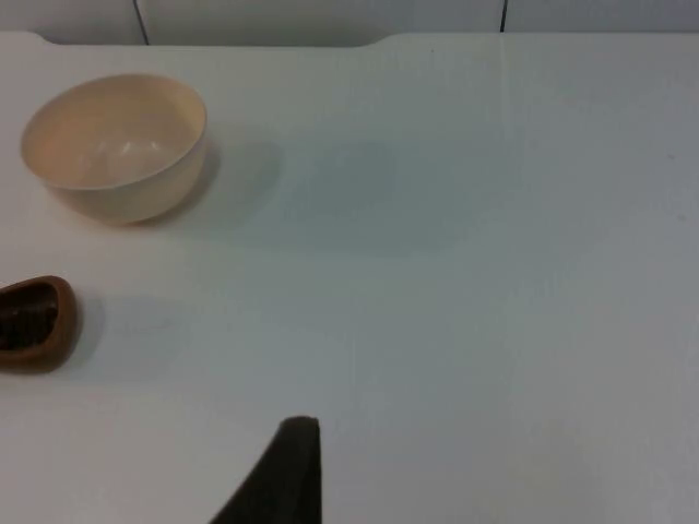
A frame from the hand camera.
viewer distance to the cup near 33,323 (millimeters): 479
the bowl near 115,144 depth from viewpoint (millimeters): 597
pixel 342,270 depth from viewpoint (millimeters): 513
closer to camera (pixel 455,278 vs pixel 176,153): pixel 455,278
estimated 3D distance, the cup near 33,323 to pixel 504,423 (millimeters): 333
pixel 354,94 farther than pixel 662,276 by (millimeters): 167
